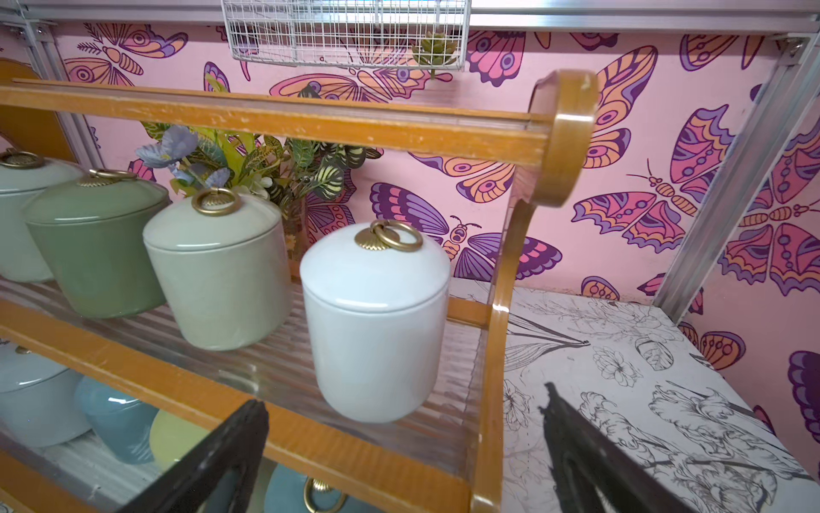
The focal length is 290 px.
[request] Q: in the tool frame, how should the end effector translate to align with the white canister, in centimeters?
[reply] It needs 1.2 cm to the left and 1.0 cm up.
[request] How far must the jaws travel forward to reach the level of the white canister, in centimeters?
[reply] 3.4 cm ahead.
